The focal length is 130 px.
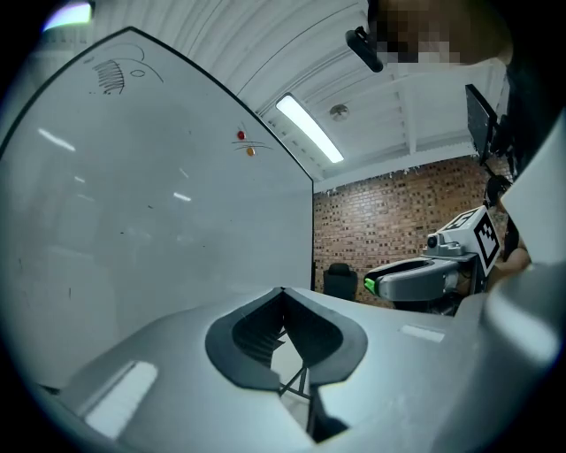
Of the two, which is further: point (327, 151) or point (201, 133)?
point (327, 151)

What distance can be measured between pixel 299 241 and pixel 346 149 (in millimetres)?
2156

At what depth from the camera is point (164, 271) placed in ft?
0.671

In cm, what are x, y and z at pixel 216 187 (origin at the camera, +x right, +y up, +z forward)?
(-17.6, 9.8, 32.1)

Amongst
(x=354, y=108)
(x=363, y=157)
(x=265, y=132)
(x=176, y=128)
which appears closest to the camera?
(x=176, y=128)

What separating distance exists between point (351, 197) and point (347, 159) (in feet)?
2.486

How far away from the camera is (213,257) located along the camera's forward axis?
30.2cm

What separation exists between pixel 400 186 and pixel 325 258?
1.701m

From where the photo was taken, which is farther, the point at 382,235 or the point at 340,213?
the point at 340,213

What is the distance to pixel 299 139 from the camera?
1.923 meters

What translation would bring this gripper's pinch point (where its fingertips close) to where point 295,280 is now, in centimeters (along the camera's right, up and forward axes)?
(5.1, -22.1, 51.1)

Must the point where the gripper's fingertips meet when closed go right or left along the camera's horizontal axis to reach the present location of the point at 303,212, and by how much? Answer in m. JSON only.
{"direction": "right", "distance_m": 0.106}

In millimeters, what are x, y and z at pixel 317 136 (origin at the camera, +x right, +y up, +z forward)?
(387, 1027, 1371)

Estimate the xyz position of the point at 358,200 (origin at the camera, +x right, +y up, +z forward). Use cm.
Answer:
(126.4, 41.2, 207.1)

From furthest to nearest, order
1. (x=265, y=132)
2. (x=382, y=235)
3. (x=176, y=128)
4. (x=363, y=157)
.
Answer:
(x=363, y=157)
(x=382, y=235)
(x=265, y=132)
(x=176, y=128)

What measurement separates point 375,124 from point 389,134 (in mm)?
333

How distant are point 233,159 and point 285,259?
0.427 meters

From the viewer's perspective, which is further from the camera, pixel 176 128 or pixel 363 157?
pixel 363 157

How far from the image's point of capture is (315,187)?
2.765m

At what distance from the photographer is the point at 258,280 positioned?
42.0cm

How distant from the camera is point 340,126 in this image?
157.9 cm

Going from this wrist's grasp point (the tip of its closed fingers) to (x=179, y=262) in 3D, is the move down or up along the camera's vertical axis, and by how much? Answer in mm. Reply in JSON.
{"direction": "down", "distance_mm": 26}

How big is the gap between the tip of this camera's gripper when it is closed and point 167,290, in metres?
0.271

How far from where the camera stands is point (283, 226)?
0.569 meters

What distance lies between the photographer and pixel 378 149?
182.7 cm

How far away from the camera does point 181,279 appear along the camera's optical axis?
0.761 ft

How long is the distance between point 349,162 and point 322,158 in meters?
0.543
